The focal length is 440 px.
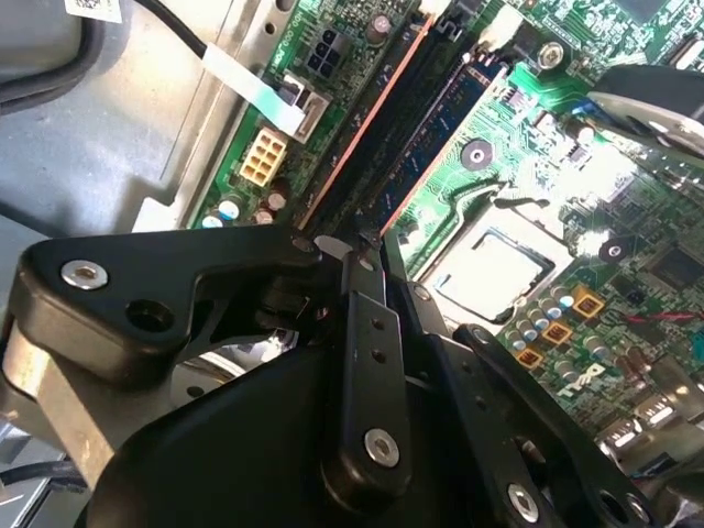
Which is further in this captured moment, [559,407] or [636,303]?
[636,303]

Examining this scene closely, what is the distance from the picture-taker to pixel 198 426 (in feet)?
0.20

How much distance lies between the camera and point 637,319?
199mm

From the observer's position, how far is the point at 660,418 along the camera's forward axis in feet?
0.73

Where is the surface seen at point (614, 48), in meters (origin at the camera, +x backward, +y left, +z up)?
(-0.143, -0.088, 0.071)

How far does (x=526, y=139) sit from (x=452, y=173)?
0.03m

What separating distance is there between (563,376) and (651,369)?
0.141ft

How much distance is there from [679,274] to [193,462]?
8.23 inches

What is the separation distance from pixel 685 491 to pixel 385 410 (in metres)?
0.17

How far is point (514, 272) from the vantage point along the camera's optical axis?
7.18 inches

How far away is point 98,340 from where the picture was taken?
0.06 meters

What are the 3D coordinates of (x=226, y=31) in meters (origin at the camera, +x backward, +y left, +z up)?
(-0.157, 0.045, 0.084)

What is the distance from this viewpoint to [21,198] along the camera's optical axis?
0.19 metres

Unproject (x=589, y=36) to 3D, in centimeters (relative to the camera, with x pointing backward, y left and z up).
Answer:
(-14.1, -7.8, 7.4)

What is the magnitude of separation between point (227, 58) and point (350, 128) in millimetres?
43

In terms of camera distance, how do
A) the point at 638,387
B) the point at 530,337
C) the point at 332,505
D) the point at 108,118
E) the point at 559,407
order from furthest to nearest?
the point at 638,387 → the point at 530,337 → the point at 108,118 → the point at 559,407 → the point at 332,505

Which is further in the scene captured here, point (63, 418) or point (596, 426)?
point (596, 426)

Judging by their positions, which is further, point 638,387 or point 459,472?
point 638,387

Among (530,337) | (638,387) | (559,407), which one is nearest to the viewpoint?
(559,407)

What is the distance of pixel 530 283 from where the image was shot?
0.607ft

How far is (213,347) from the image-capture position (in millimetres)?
98

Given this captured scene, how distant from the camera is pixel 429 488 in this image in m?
0.07

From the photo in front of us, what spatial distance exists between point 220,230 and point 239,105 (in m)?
0.08
